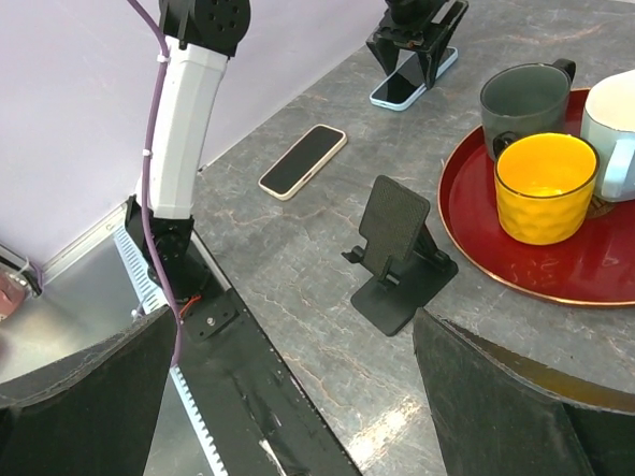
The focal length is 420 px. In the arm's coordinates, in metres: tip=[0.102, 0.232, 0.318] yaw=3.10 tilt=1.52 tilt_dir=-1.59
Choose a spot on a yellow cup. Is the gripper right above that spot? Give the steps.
Yellow cup: pixel (545, 172)
Where the gripper would land: (427, 471)
Error right in the image ≈ 0.182 m
Error up in the image ≈ 0.271 m
Image right, in the arm's axes = (cos(yaw), sin(yaw)) = (cos(3.10), sin(3.10)) = (-0.999, 0.042)
Image up, in the arm's axes = (-sin(yaw), cos(yaw)) = (-0.042, -0.999)
Move = error right * image right + error up * image up = 0.182 * (-0.999, 0.042) + 0.271 * (-0.042, -0.999) = (-0.193, -0.263) m
Target = tip + move = (0.102, 0.232) + (-0.193, -0.263) = (-0.091, -0.031) m
Length of the move = sqrt((-0.193)^2 + (-0.263)^2) = 0.326 m
Lined up (within 0.02 m)? 0.326 >= 0.02, so no
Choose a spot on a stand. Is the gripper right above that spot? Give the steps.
Stand: pixel (392, 225)
Where the gripper would land: (427, 471)
Error right in the image ≈ 0.020 m (measured in the arm's xy plane; from this camera angle, the point appears left of the landing spot)
Error up in the image ≈ 0.194 m
Image right, in the arm's axes = (cos(yaw), sin(yaw)) = (cos(3.10), sin(3.10)) = (-0.999, 0.042)
Image up, in the arm's axes = (-sin(yaw), cos(yaw)) = (-0.042, -0.999)
Move = error right * image right + error up * image up = 0.020 * (-0.999, 0.042) + 0.194 * (-0.042, -0.999) = (-0.028, -0.193) m
Target = tip + move = (0.102, 0.232) + (-0.028, -0.193) = (0.074, 0.039) m
Length of the move = sqrt((-0.028)^2 + (-0.193)^2) = 0.195 m
Lined up (within 0.02 m)? 0.195 >= 0.02, so no
